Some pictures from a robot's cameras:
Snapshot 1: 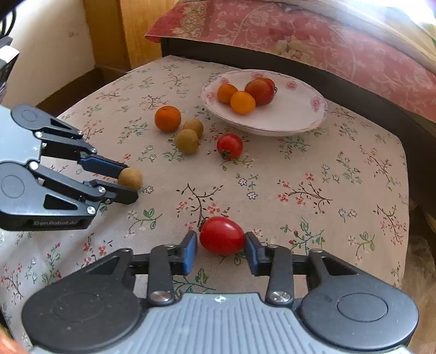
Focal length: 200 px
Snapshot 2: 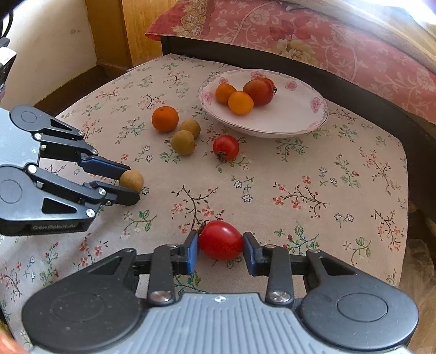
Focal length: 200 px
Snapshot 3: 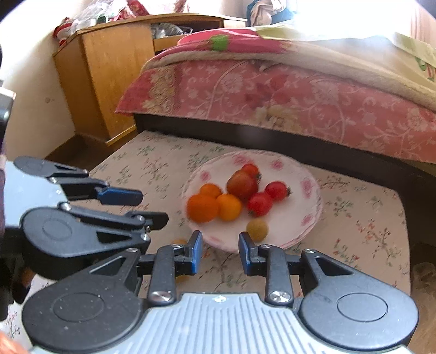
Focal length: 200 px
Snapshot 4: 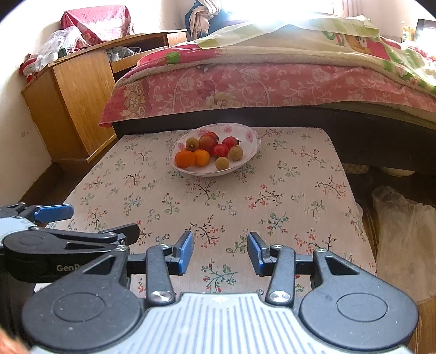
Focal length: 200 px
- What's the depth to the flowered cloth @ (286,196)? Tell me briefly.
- About 30.9 cm from the camera.
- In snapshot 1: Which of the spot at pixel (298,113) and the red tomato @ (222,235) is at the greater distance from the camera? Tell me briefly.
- That would be the spot at pixel (298,113).
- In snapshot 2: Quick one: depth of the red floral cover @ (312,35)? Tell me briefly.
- Estimated at 25.3 cm.
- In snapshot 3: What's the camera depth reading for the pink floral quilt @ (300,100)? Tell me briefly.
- About 28.6 cm from the camera.
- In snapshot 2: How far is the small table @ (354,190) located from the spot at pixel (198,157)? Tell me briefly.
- I'd say 18.6 cm.
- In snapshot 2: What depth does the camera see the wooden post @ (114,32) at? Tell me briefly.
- Maybe 61.6 cm.
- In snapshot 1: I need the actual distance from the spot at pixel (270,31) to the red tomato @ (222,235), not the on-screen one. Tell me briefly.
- That's roughly 38.1 cm.
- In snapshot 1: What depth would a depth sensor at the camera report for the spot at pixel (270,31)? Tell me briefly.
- The depth is 29.3 cm.
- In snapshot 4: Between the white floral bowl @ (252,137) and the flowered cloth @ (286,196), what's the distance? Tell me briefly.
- About 15.4 cm, straight-line.
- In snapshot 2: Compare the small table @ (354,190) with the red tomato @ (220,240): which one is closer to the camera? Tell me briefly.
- The red tomato sits closer.
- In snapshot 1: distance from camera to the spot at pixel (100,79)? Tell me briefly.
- About 97.0 cm.
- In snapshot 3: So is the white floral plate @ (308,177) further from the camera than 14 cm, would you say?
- yes
